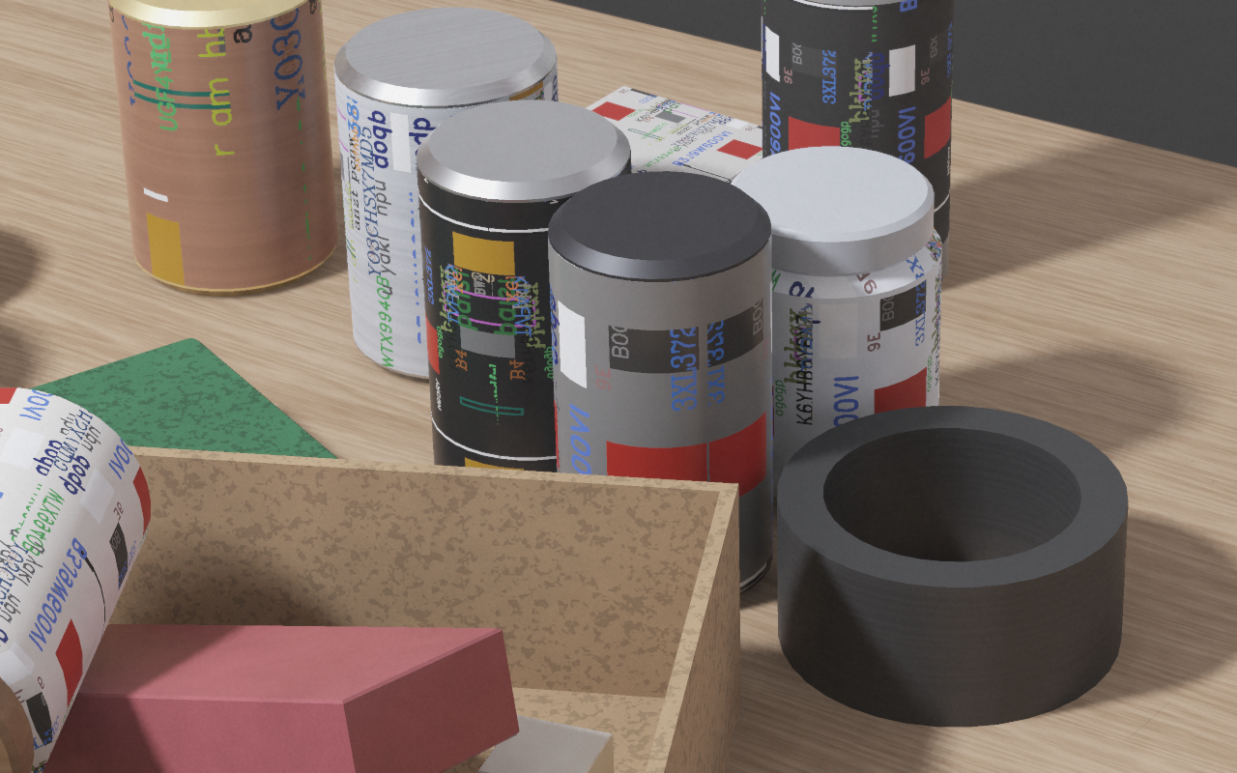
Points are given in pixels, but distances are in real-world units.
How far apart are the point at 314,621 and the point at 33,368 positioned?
22.6 cm

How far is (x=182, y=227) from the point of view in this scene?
1.29 meters

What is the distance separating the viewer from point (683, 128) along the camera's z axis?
4.431ft

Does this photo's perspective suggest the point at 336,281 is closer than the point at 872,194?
No

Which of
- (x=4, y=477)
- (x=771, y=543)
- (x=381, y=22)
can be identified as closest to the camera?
(x=4, y=477)

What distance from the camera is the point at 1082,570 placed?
1051mm

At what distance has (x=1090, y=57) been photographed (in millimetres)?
3229

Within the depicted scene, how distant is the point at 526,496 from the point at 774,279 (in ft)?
0.42

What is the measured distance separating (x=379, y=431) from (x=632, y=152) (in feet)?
0.57

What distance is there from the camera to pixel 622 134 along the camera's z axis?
1.14 meters

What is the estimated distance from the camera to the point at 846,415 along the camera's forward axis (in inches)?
45.02

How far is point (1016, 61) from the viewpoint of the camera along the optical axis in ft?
10.59

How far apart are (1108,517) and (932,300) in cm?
10.9

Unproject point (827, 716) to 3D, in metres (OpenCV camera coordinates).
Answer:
(0.061, 0.096, 1.069)

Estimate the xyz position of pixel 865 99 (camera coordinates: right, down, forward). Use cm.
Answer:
(8.4, -9.7, 124.5)

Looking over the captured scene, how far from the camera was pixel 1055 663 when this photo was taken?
3.479 feet

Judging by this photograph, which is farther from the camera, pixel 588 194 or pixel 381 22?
pixel 381 22

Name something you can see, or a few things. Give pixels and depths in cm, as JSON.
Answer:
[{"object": "can", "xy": [667, 340], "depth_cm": 106.6}]
